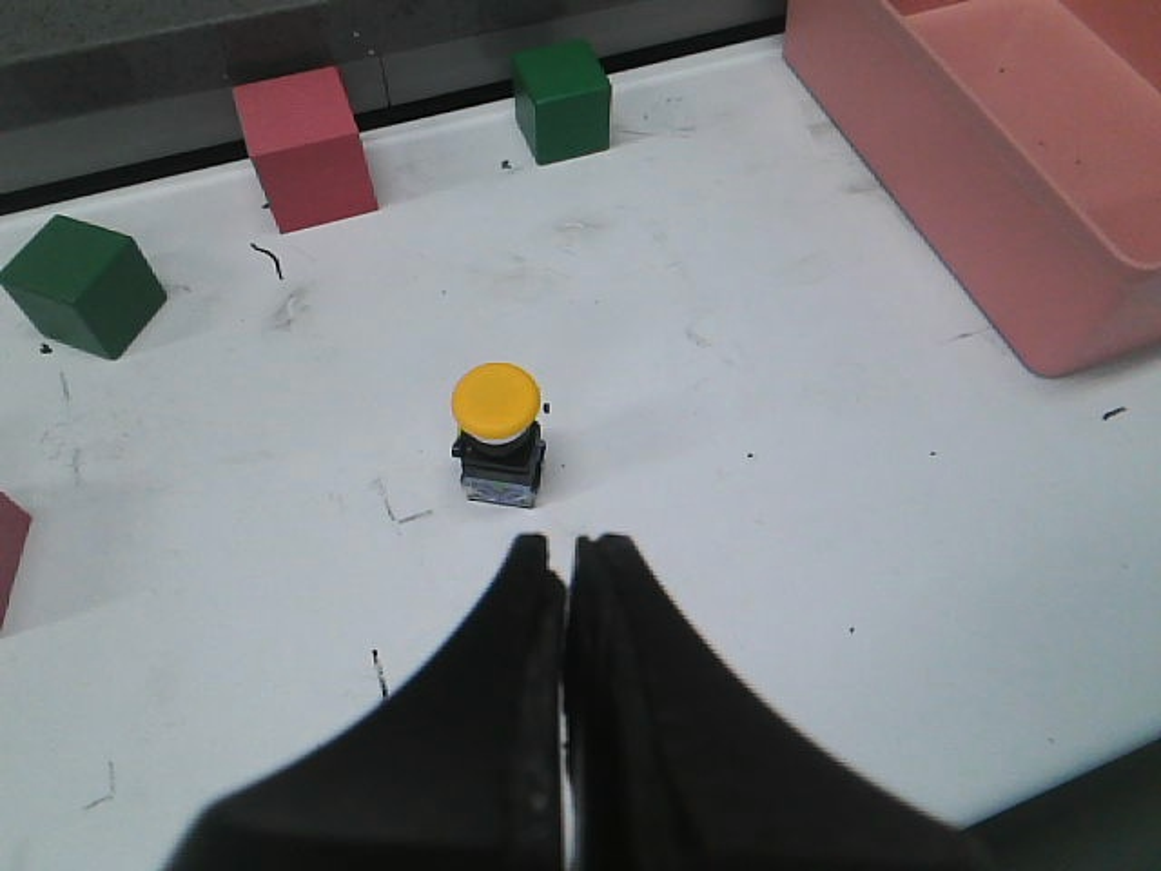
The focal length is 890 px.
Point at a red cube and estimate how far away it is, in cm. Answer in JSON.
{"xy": [300, 131], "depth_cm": 48.1}
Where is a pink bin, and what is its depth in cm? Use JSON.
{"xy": [1058, 216], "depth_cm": 41.1}
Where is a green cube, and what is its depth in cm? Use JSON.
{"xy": [82, 282], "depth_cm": 43.6}
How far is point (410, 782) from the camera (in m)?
0.061
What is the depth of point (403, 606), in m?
0.394
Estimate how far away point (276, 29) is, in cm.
49.3
